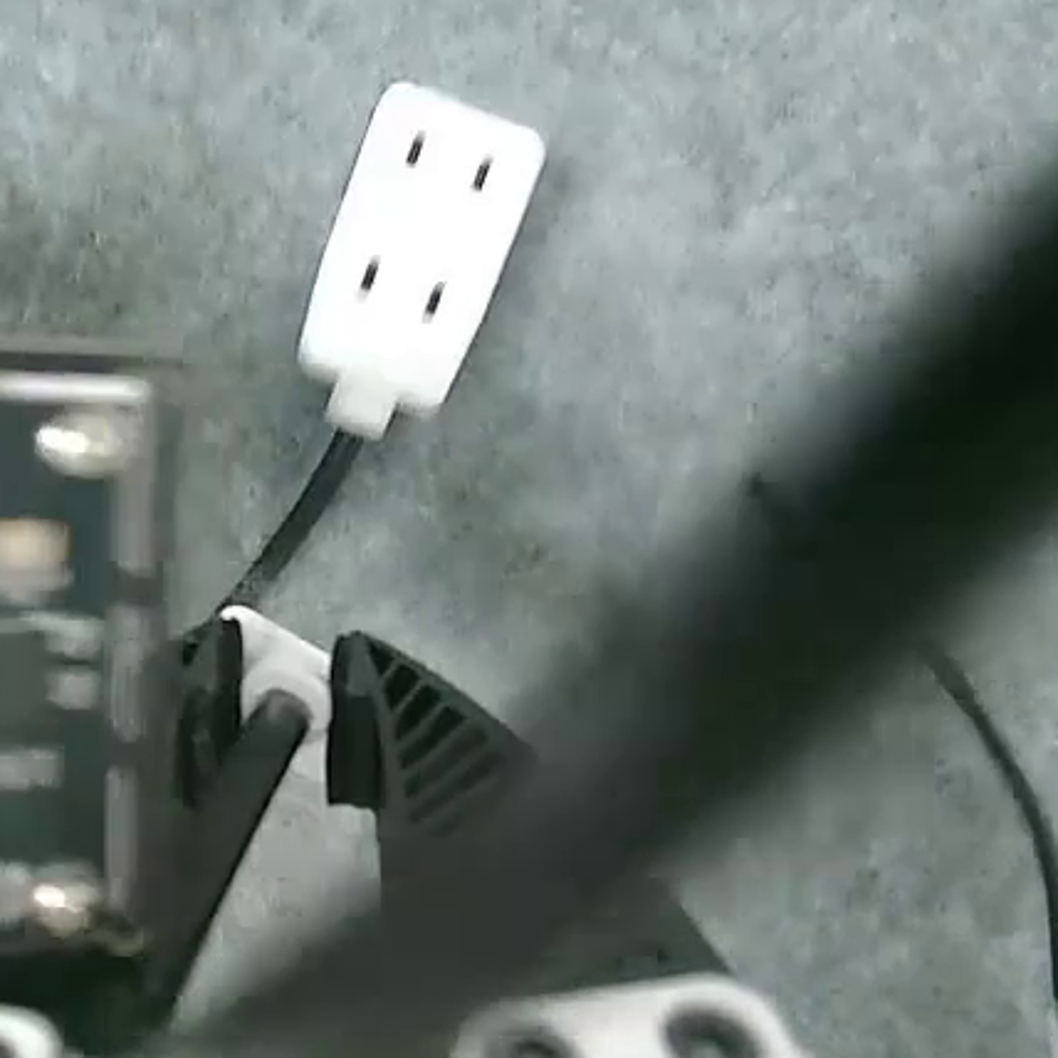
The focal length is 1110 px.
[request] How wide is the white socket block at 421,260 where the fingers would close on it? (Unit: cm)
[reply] I'd say 3.0 cm.
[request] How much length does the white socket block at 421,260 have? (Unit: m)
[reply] 0.059 m or so.
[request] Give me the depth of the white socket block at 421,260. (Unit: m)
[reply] Roughly 0.190 m.
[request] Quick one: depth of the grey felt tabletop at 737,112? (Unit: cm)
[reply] 21.1 cm from the camera.
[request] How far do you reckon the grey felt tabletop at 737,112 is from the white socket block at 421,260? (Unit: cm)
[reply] Roughly 7.2 cm in a straight line.
